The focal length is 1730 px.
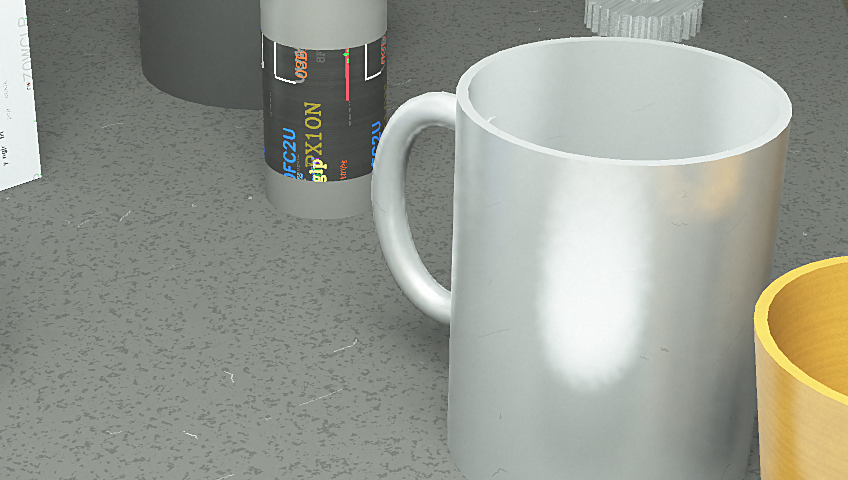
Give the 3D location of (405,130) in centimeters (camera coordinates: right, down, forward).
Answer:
(-0.5, -3.1, 49.0)

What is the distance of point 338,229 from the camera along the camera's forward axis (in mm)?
612

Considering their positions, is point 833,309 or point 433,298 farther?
point 433,298

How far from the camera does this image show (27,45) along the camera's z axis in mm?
620

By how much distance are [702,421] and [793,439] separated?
0.070 meters

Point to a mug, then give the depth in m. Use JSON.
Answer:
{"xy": [598, 256], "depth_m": 0.421}

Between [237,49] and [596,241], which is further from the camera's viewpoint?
[237,49]

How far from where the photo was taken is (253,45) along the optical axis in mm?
693

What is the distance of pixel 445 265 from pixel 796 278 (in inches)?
7.70

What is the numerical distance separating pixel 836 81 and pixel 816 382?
1.310 ft

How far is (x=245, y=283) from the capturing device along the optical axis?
1.888ft

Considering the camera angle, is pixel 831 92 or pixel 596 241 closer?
pixel 596 241

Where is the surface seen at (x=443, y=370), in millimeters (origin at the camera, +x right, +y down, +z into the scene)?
(6, 40, 529)

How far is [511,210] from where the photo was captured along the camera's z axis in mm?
428

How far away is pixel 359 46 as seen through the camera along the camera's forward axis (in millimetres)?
593

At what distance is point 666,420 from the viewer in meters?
0.444

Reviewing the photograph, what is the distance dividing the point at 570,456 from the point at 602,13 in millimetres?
373

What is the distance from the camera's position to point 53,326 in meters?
0.548
